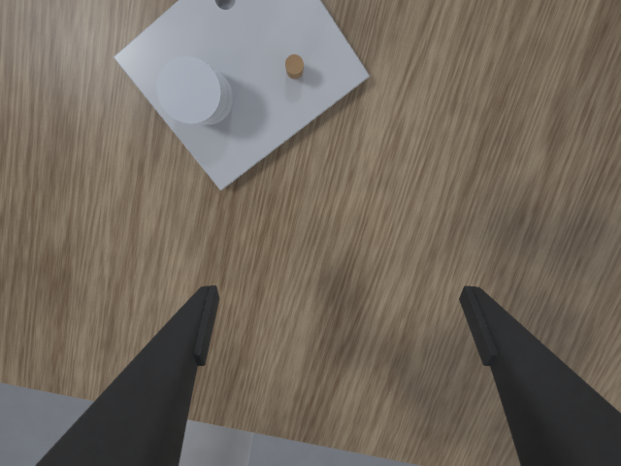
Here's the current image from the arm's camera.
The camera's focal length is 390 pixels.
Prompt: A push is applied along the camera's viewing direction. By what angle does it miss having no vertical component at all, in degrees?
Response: 75

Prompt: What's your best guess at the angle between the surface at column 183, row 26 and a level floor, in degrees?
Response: 0

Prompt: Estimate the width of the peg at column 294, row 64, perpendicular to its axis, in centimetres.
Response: 0.7

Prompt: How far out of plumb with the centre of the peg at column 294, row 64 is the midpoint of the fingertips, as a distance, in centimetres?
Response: 7.3

